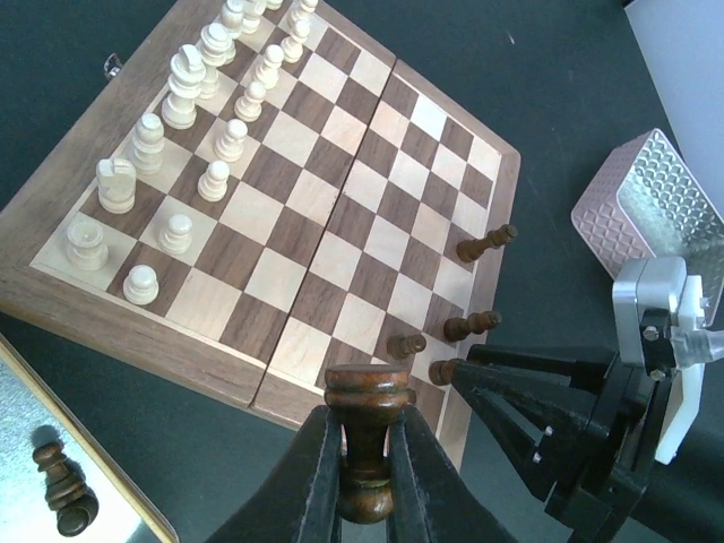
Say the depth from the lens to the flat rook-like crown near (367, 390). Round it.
8 cm.

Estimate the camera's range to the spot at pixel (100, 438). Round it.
22 cm.

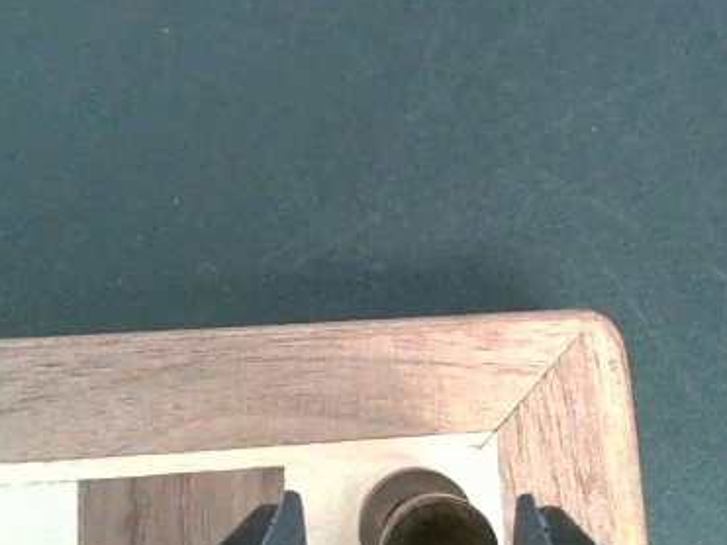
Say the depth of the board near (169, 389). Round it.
12 cm.

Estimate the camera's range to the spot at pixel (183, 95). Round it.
15 cm.

